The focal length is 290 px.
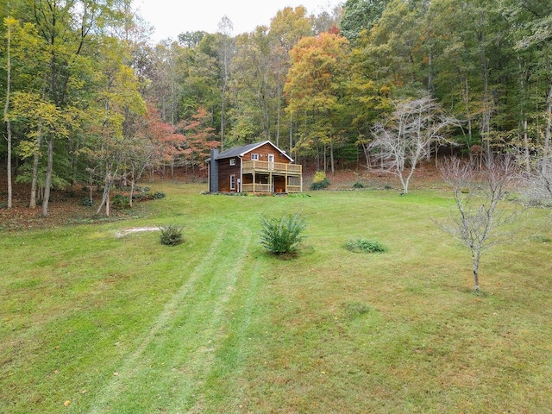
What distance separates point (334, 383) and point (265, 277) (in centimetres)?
385

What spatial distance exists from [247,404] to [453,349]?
3199 mm

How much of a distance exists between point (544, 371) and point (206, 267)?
693 centimetres

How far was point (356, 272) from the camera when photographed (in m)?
7.61

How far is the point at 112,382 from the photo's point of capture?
3.75 meters

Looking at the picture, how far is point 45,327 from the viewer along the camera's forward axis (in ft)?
16.5

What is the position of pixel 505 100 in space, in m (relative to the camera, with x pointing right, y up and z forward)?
(21.07, 9.76, 26.47)

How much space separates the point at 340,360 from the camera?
4.17m

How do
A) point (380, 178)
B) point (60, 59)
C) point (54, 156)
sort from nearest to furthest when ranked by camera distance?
point (60, 59)
point (54, 156)
point (380, 178)

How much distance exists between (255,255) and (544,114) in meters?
18.8

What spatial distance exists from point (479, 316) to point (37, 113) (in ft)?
54.5

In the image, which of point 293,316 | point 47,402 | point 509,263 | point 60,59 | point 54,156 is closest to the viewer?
point 47,402

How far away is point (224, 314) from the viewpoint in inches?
217

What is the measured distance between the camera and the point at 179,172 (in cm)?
4159

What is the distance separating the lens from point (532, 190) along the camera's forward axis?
365 inches

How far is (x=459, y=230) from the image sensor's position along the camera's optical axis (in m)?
6.85

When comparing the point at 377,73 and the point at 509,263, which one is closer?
the point at 509,263

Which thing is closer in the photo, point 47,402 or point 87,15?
point 47,402

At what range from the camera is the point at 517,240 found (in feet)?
33.6

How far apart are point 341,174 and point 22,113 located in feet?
92.8

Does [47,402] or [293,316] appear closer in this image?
[47,402]

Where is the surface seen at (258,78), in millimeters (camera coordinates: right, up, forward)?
(-2300, 16770, 37562)

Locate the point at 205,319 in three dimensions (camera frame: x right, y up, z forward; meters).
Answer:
(-1.30, -2.07, 5.32)
